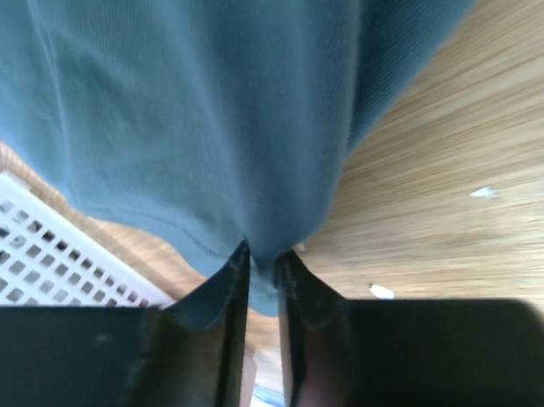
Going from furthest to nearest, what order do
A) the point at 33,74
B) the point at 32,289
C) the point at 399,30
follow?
the point at 32,289 → the point at 33,74 → the point at 399,30

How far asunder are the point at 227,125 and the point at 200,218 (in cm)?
6.2

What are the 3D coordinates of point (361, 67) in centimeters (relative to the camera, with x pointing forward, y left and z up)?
(7.2, -1.8, 2.8)

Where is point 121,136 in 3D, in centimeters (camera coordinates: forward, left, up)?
(12.2, 5.3, 2.4)

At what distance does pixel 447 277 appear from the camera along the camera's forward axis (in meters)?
0.113

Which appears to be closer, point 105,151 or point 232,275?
point 232,275

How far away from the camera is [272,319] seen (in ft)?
0.751

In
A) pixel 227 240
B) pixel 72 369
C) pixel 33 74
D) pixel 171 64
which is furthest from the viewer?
pixel 227 240

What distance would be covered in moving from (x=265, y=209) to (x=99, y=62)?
6.7cm

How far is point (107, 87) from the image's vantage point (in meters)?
0.108

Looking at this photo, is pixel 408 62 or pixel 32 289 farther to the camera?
pixel 32 289

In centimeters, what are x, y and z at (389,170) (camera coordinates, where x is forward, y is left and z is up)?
(9.1, -3.1, 0.9)

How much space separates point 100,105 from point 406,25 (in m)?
0.097

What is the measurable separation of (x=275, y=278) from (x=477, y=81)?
10.1 cm

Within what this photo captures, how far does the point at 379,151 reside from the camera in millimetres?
87

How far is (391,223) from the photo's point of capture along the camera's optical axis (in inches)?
4.16

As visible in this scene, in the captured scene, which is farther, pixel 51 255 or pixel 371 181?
pixel 51 255

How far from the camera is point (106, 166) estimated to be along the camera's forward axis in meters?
0.136

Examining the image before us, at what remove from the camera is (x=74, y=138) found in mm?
129

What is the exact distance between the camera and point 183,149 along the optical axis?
0.385ft

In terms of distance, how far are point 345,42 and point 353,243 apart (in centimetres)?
7.4

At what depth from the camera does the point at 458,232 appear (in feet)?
0.316
